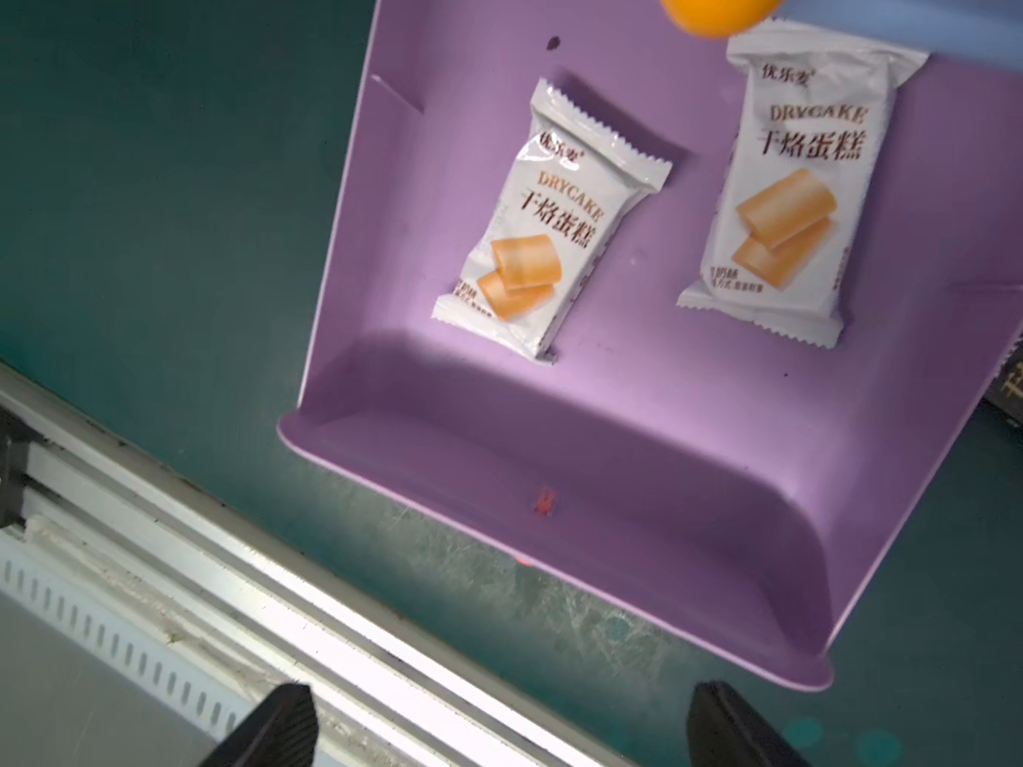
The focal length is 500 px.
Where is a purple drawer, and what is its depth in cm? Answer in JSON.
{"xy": [735, 457], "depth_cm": 20.0}
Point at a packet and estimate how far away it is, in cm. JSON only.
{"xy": [576, 181], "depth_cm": 18.1}
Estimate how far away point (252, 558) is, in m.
0.275
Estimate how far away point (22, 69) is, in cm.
25.8
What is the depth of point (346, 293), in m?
0.193
